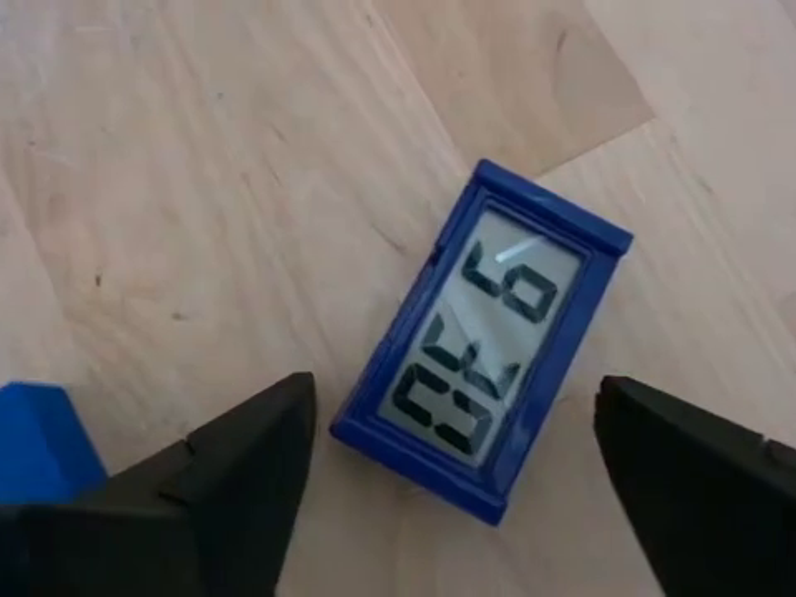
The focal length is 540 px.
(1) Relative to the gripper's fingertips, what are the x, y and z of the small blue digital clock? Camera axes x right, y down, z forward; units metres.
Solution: (0.007, -0.007, -0.005)
